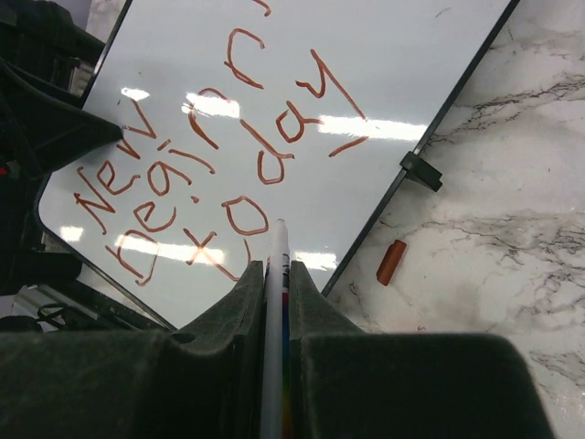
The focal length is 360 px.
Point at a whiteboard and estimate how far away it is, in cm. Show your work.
Position in the image: (262, 113)
Edge pixels: (124, 19), (384, 193)
Size in the image = √((384 - 124)² + (193 - 19)²) = 313 px
True size ≈ 26.6 cm
Depth = focal length · true size / size in the image = 360 · 26.6 / 313 = 30.6 cm
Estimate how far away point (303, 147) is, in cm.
28.2
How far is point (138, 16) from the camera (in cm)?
30.1
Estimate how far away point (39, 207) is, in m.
0.346
